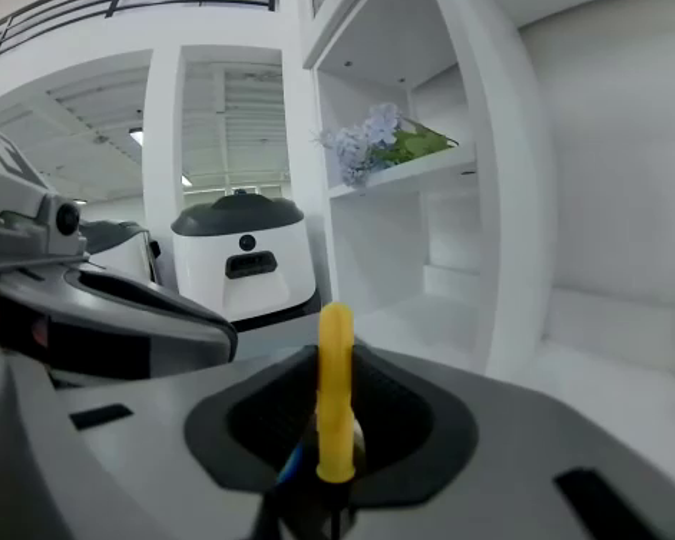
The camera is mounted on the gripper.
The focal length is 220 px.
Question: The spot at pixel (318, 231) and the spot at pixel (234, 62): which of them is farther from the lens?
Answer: the spot at pixel (234, 62)

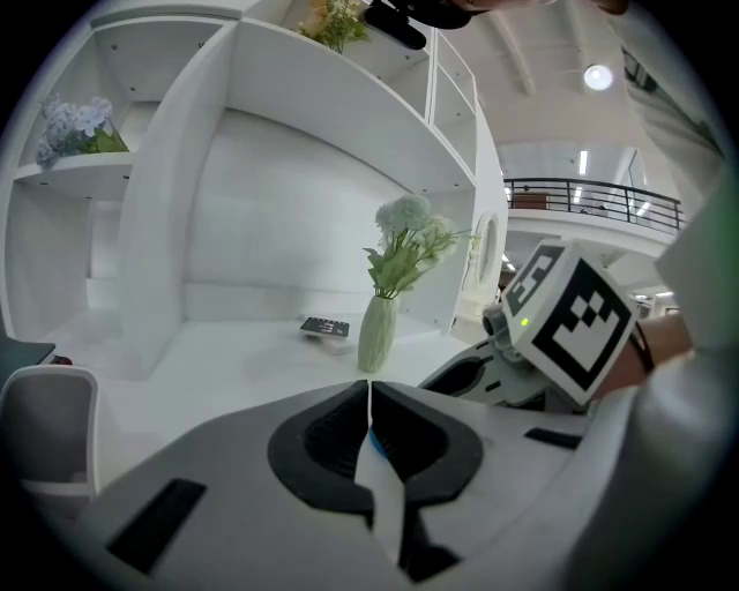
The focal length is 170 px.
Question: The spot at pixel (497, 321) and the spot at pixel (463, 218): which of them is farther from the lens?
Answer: the spot at pixel (463, 218)

